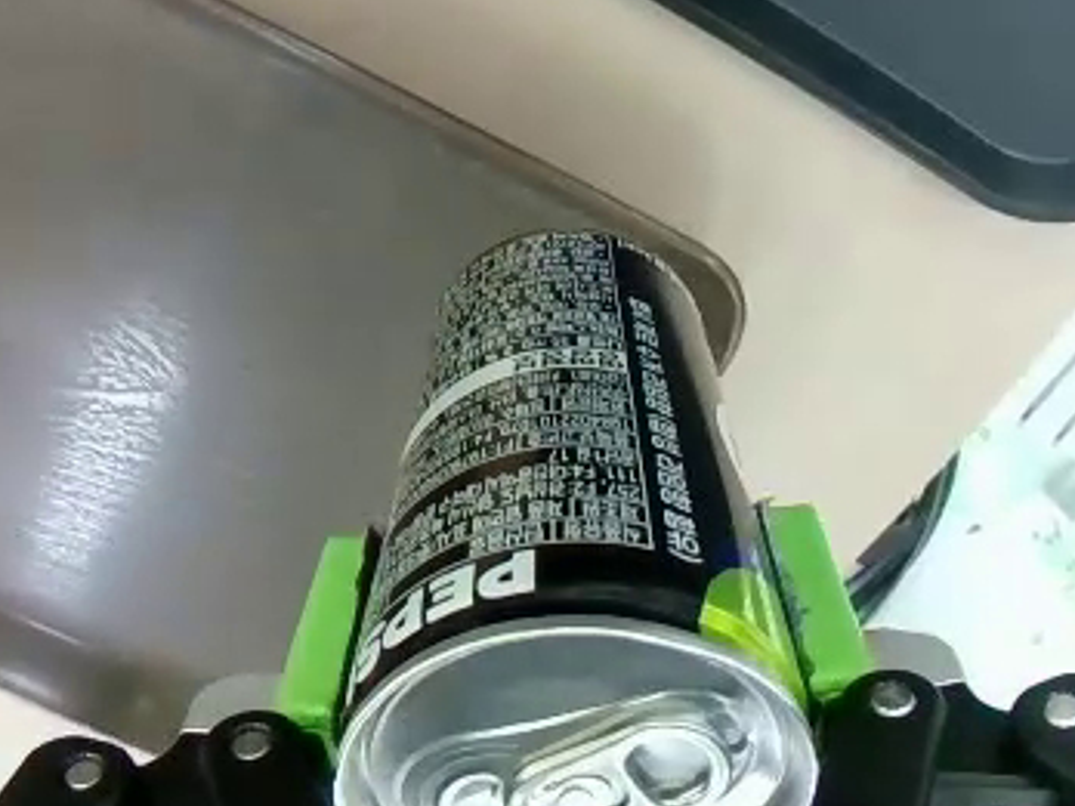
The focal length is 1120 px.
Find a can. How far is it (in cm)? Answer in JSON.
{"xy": [579, 745], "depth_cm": 10.3}
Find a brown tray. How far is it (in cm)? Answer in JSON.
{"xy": [41, 369], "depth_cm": 33.3}
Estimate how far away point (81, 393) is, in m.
0.337
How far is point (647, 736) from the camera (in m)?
0.102
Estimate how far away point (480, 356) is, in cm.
14.8
